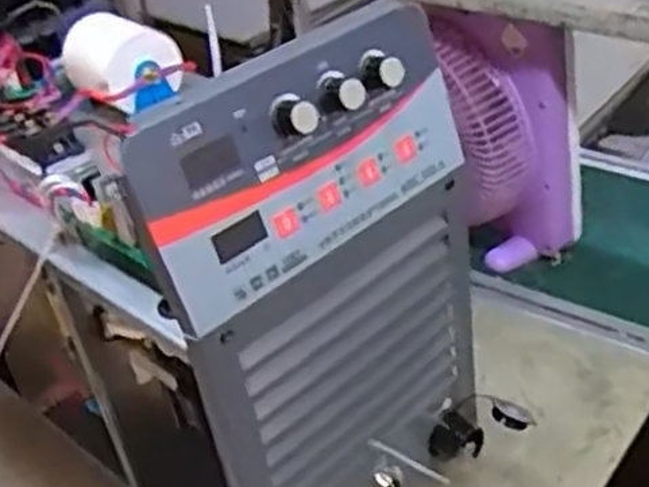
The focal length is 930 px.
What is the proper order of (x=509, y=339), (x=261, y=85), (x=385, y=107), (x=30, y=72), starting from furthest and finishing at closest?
(x=509, y=339) > (x=30, y=72) > (x=385, y=107) > (x=261, y=85)

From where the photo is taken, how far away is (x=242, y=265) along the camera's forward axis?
59.5 cm

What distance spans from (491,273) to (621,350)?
20.5 centimetres

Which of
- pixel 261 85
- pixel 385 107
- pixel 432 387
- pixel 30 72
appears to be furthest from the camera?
pixel 30 72

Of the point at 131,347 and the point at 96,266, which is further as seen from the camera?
the point at 131,347

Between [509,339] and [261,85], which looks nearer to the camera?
[261,85]

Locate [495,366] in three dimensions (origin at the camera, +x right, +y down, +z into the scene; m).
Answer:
(0.186, 0.133, 0.992)

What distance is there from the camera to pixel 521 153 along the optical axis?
1.09m

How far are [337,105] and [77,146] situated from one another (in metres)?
0.29

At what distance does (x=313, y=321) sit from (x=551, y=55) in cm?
48.0

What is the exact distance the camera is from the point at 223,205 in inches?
22.83

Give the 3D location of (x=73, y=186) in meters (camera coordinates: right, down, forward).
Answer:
(-0.176, -0.040, 0.692)

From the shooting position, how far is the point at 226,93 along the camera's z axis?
567 millimetres

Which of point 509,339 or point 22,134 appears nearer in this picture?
point 22,134

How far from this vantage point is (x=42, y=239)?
734 mm

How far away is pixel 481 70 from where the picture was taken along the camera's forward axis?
1.03 metres

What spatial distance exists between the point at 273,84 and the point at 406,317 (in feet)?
0.78

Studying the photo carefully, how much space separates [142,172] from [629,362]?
25.04 inches

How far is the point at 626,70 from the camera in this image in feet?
4.80

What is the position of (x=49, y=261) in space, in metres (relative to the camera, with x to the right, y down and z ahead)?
(-0.200, 0.014, 0.717)

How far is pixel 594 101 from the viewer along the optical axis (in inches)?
58.06

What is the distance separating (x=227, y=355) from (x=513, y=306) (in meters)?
0.56

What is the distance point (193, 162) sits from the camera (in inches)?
22.16
